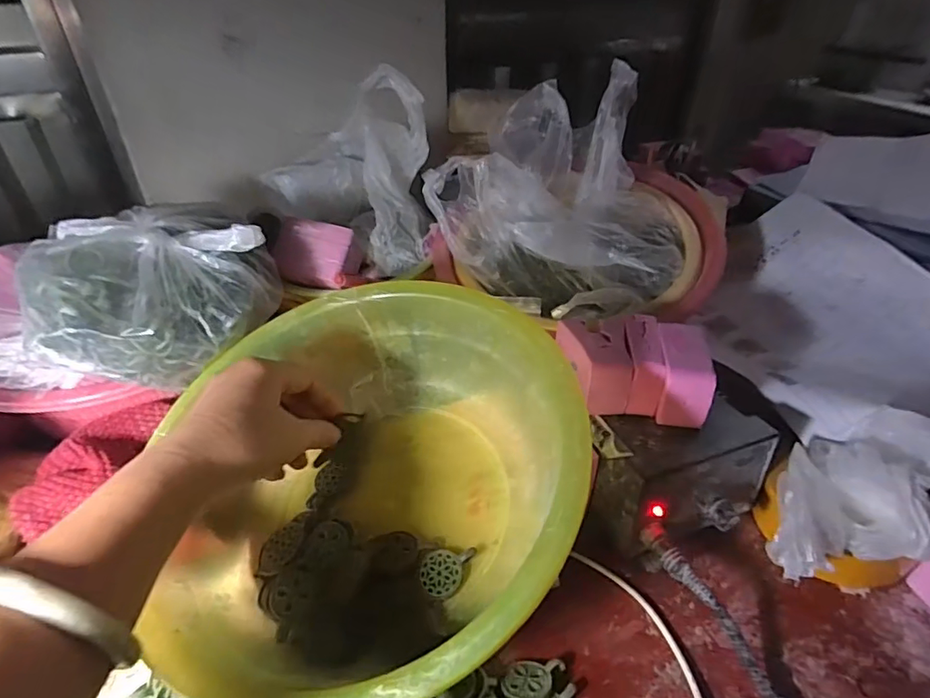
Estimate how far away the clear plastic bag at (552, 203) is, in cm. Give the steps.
Edges: (543, 83), (608, 314)
True size ≈ 22.1 cm
Apparent size = √((608 − 543)² + (314 − 83)²) = 240 px
Focal length ≈ 530 px
Distance from the camera = focal length × true size ÷ apparent size = 530 × 22.1 ÷ 240 = 48.8 cm
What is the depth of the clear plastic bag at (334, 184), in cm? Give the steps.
Edges: (278, 215), (415, 87)
True size ≈ 18.7 cm
Apparent size = √((415 − 278)² + (215 − 87)²) = 187 px
Distance from the camera = focal length × true size ÷ apparent size = 530 × 18.7 ÷ 187 = 53.0 cm
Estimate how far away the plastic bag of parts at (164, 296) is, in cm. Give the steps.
Edges: (18, 296), (282, 296)
True size ≈ 18.8 cm
Apparent size = 282 − 18 = 264 px
Distance from the camera = focal length × true size ÷ apparent size = 530 × 18.8 ÷ 264 = 37.7 cm
